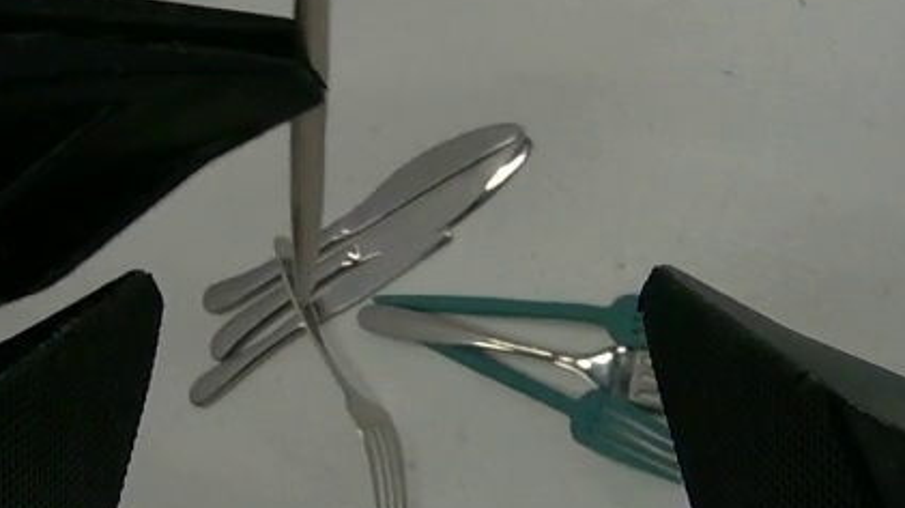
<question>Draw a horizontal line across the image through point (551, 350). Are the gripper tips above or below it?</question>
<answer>Above.</answer>
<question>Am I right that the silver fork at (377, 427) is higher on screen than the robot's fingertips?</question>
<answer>No.</answer>
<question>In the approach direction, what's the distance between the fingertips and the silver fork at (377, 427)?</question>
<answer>3 in.</answer>
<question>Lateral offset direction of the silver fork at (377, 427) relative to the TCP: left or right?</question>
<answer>Left.</answer>
